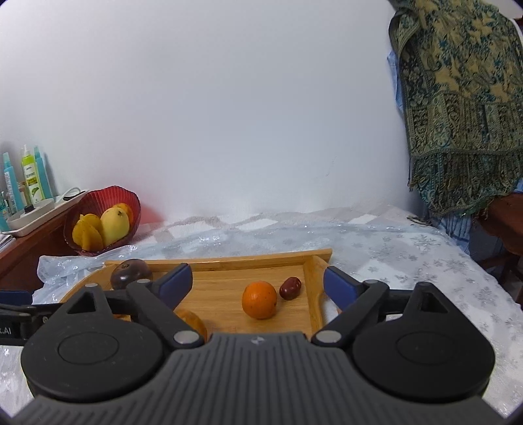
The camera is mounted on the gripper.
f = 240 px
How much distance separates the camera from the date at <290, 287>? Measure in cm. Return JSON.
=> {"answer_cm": 27.1}
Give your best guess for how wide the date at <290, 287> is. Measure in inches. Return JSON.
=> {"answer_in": 1.0}
